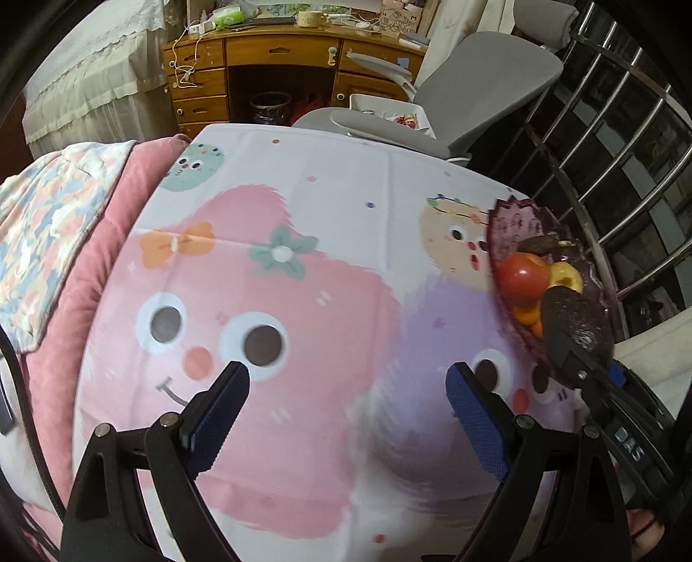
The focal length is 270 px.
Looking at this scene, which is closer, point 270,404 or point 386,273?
point 270,404

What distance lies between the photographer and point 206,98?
2.897ft

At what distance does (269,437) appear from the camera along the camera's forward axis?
20.9cm

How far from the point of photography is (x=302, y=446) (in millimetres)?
211

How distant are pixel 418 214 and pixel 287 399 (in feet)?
0.926

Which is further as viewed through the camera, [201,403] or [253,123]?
[253,123]

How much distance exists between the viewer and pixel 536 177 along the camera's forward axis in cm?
53.3

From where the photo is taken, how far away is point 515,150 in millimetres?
616

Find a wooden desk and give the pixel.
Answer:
(268,56)

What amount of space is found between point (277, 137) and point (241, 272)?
257 mm

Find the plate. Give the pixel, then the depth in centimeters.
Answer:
[510,225], 31.6 centimeters

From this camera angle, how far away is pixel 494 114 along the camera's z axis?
37.8cm

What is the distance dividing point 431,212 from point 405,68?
88.6cm

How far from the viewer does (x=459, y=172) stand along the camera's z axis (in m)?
0.412

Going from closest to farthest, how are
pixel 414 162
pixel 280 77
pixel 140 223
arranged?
pixel 140 223 → pixel 414 162 → pixel 280 77

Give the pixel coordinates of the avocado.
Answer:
[578,320]

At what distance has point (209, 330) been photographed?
241mm

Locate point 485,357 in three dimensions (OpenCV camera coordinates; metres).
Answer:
(0.165, 0.075, 0.273)

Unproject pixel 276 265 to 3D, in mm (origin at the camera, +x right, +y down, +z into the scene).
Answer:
(-74, -30, 281)

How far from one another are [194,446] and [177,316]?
22.0 cm

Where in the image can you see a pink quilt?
(87, 268)

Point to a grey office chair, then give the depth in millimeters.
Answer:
(476, 100), 435 millimeters
